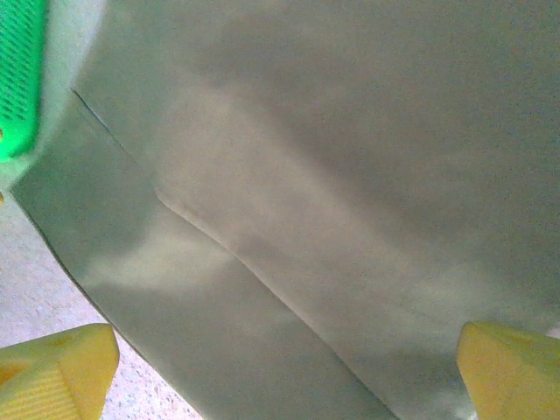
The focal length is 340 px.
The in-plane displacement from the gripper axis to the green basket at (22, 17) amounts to 265 mm to the left and 98 mm up.
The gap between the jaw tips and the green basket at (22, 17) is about 431 mm.
